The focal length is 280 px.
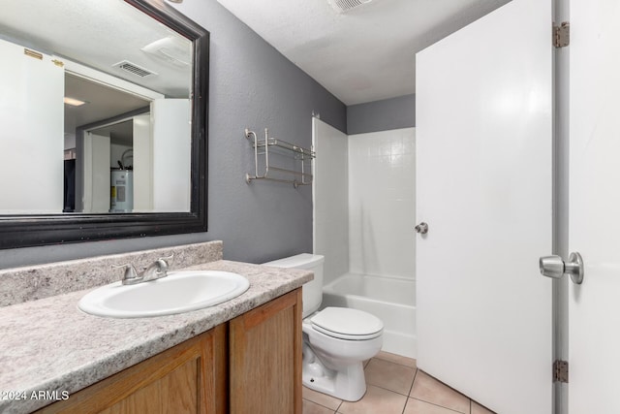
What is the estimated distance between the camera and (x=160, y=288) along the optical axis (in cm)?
100

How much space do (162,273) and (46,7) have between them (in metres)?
0.96

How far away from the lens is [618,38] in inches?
16.6

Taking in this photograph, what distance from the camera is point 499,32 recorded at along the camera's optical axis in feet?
4.49

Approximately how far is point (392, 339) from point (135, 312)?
1911 millimetres

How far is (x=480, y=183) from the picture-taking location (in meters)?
1.46

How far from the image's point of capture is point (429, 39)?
5.95 feet

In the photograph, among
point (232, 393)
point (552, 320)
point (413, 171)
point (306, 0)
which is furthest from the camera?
point (413, 171)

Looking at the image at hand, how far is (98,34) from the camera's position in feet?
3.39

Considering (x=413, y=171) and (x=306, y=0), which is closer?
(x=306, y=0)

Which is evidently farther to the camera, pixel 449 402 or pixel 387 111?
pixel 387 111

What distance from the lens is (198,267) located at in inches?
48.6

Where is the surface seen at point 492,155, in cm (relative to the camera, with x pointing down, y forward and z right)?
(-26, 141, 92)

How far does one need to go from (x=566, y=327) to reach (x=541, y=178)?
0.64 metres

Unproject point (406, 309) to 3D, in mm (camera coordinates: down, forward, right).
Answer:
(761, 2070, 714)

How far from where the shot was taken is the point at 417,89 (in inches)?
70.8

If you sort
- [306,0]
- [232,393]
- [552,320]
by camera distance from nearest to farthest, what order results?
[232,393]
[552,320]
[306,0]

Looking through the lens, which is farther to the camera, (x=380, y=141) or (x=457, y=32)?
(x=380, y=141)

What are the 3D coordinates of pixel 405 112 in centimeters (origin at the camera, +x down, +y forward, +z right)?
(-94, 278, 95)

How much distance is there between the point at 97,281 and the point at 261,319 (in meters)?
0.58

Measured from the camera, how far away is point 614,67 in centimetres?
43

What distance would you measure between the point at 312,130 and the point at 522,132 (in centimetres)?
147

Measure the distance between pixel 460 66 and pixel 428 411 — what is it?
6.10 ft
